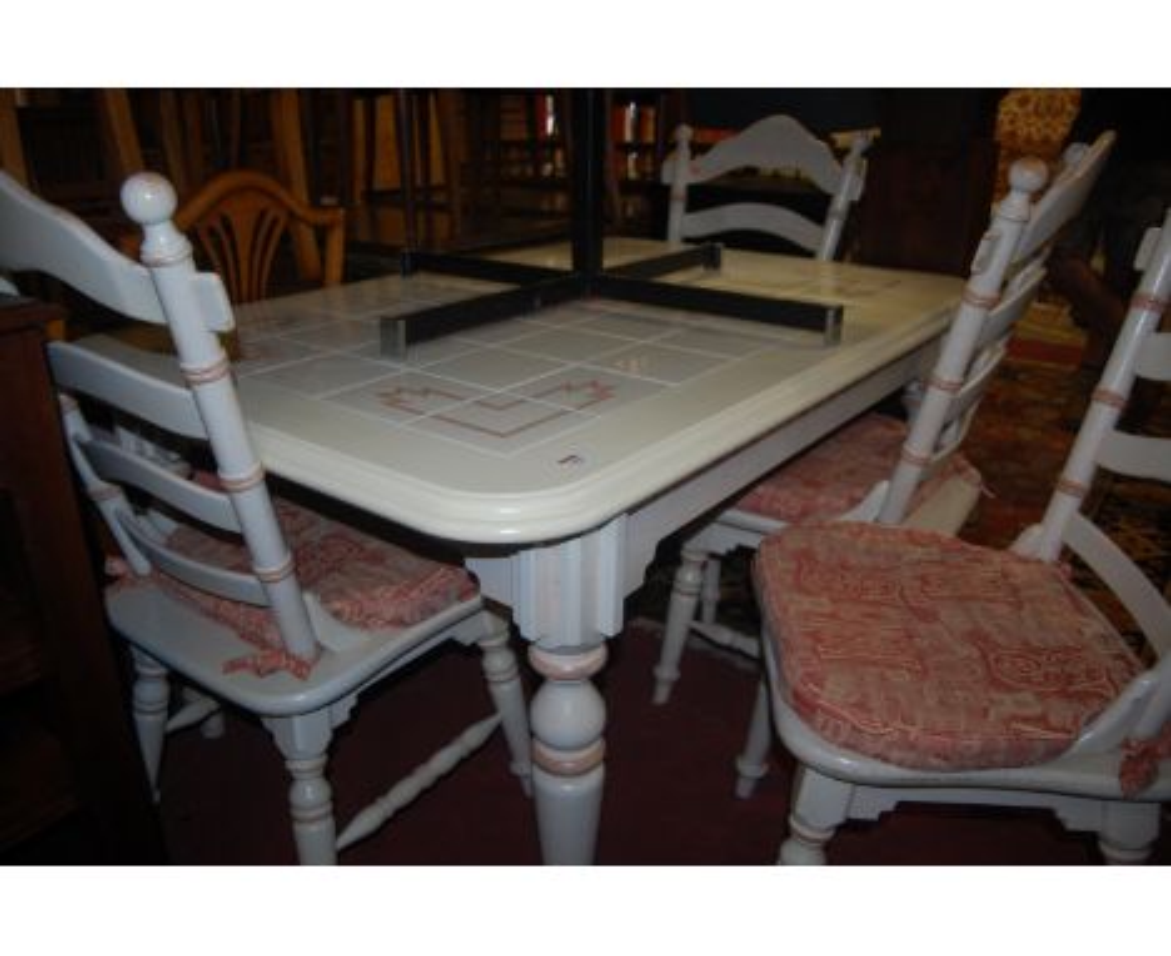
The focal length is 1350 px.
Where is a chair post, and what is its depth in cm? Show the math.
Position in the image: (218, 394)
Opposite edges: (143, 173), (309, 659)
Size in pixels = sqrt((309 - 143)**2 + (659 - 173)**2) = 514 px
Actual size ~ 53.2 cm
Distance from the camera = focal length * actual size / size in pixels = 1350 * 53.2 / 514 = 139.7 cm
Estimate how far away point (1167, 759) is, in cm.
155.2
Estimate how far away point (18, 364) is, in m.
1.55
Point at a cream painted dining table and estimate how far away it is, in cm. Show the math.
Position in the image: (564, 444)
Opposite edges: (91, 346), (932, 354)
Size in pixels = sqrt((932 - 91)**2 + (354 - 346)**2) = 841 px
Actual size ~ 101.8 cm
Distance from the camera = focal length * actual size / size in pixels = 1350 * 101.8 / 841 = 163.4 cm
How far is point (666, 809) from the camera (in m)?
2.25
